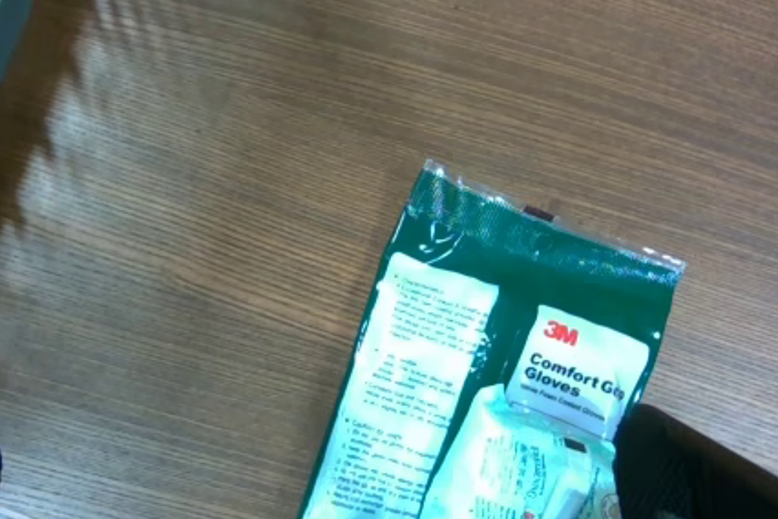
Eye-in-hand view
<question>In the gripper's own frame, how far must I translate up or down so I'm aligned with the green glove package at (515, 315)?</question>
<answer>down: 8.1 cm</answer>
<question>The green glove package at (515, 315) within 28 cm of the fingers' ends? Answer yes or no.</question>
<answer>yes</answer>
